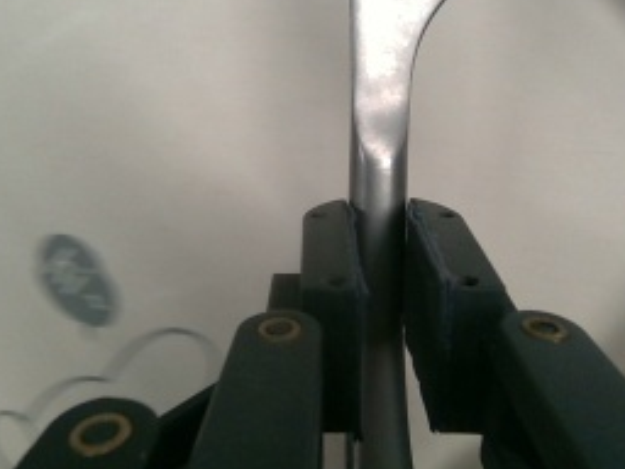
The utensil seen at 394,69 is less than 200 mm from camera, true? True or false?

True.

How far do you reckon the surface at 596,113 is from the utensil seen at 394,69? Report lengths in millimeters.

Roughly 89 mm.

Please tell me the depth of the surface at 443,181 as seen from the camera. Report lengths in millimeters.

Roughly 153 mm.

